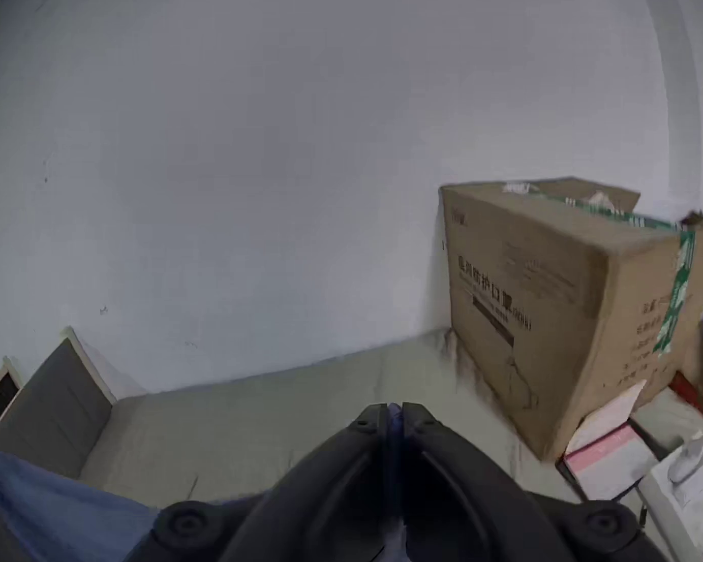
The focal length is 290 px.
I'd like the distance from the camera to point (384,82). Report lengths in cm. 66.4
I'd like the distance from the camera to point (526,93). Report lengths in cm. 67.0
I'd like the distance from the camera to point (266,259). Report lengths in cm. 84.2
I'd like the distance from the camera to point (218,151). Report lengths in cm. 70.4
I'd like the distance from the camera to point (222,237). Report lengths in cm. 80.1
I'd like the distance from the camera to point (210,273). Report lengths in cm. 83.6
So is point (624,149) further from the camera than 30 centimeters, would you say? Yes
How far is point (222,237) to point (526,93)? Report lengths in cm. 103.7
